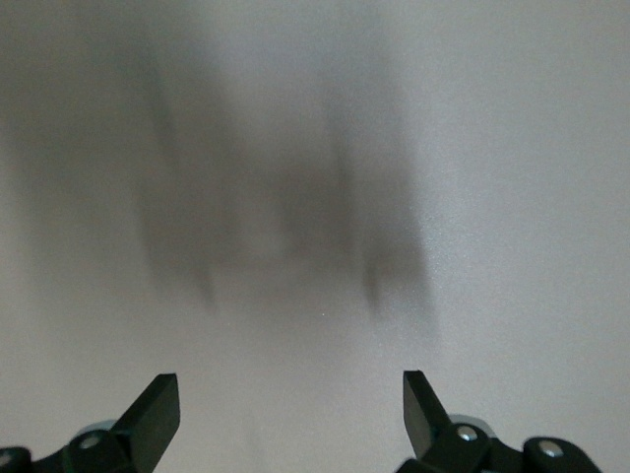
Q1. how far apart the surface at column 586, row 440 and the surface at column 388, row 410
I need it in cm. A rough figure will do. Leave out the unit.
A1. 11

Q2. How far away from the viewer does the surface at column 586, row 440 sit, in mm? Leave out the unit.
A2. 216

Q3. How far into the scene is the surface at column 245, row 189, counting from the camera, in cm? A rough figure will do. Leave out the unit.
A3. 21

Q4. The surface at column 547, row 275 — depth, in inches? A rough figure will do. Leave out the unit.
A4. 8

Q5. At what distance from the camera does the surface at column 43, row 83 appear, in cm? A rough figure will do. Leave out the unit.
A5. 21

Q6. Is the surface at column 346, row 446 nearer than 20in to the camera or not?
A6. Yep

